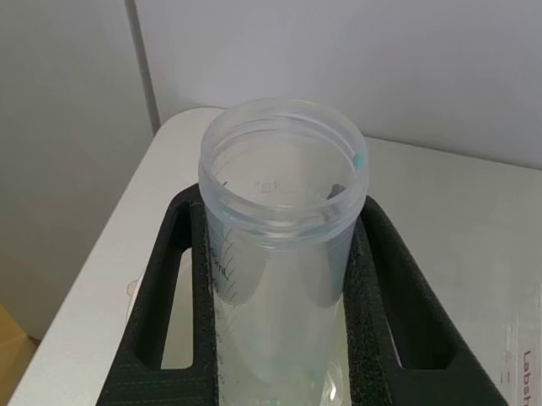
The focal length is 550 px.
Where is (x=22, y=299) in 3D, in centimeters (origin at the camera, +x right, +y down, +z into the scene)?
(-41.9, 16.2, 87.8)

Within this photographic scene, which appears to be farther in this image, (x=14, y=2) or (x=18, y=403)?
(x=14, y=2)

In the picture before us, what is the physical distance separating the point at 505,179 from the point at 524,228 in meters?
0.034

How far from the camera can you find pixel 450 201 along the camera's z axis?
0.294 metres

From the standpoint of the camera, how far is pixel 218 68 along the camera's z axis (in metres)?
0.326

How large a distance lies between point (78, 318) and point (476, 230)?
0.204 meters

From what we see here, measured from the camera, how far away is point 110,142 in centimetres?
42.8

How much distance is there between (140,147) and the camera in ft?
1.361

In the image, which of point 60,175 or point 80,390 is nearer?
point 80,390

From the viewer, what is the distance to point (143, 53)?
34.2cm

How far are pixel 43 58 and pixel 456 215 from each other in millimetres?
296

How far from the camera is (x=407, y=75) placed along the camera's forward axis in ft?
0.958

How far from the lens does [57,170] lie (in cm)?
50.3

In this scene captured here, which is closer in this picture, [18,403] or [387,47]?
[18,403]

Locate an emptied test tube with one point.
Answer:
[279,256]

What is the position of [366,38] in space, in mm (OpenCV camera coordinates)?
(47, -83, 281)

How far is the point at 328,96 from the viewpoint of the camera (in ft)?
1.045

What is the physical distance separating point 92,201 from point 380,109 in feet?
1.045
